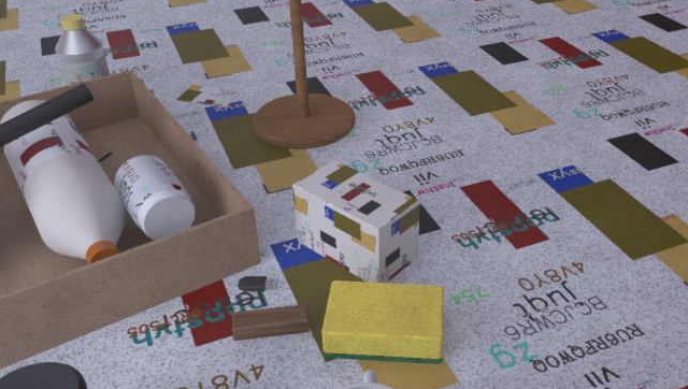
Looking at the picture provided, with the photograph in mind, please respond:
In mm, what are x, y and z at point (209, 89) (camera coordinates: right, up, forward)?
(-213, 166, 1112)

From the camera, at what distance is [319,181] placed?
749 mm

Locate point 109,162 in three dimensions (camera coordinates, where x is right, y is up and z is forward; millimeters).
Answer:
(-310, 42, 938)

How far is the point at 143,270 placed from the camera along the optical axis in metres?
0.69

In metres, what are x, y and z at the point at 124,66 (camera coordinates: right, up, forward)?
(-0.370, 0.217, 1.196)

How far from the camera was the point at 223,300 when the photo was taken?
71.8cm

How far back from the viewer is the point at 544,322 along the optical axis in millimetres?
672

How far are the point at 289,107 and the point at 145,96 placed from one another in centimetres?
20.1

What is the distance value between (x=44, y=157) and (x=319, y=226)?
316 mm

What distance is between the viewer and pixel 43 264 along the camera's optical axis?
77.1cm

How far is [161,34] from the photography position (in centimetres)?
130.4

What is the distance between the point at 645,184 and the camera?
0.86 meters

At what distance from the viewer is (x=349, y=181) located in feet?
2.45

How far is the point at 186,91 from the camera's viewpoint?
110.8 cm

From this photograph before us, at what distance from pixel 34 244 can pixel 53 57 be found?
1.787 feet
